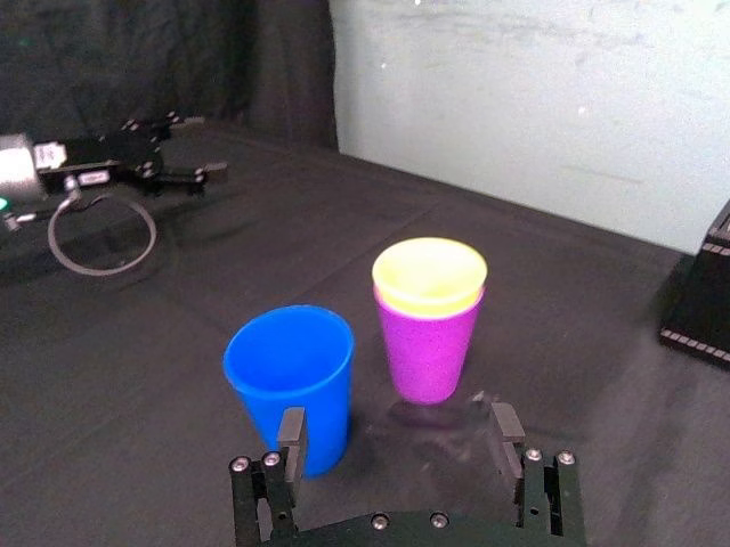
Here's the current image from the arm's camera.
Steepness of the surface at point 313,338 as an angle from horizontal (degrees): 86 deg
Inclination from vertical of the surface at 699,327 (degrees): 1 deg
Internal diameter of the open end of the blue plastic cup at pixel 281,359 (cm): 6.0 cm
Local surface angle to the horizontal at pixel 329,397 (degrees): 83 deg
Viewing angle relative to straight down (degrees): 55 deg
